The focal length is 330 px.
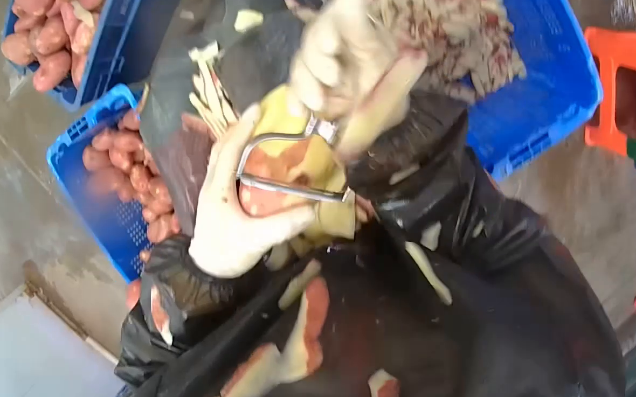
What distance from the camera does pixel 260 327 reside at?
247 millimetres

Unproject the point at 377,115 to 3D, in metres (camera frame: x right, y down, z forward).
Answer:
(0.037, -0.049, 0.191)

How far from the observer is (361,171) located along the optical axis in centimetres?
24.1

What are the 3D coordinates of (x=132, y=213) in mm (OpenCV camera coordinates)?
(-530, 57, 847)

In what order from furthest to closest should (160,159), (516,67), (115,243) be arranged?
(115,243) → (516,67) → (160,159)

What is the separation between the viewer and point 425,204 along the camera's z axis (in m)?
0.260

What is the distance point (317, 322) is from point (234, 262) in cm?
8.6

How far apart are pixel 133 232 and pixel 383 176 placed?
82.9 cm

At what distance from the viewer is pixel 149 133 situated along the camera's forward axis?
395 mm

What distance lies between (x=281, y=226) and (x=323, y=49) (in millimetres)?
138

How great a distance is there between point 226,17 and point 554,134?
539 mm

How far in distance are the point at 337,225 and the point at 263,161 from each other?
0.364 ft

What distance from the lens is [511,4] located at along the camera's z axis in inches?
20.50

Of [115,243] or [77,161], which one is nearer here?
[77,161]

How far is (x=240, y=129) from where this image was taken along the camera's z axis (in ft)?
0.925

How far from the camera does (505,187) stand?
80.9 centimetres

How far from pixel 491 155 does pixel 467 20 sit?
1.038 feet

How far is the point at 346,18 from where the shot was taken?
176 mm

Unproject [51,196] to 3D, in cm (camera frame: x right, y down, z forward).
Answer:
(-109.8, 2.8, 104.8)

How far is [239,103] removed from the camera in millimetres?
334

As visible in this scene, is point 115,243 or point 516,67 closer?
point 516,67

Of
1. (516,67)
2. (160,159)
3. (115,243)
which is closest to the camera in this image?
(160,159)
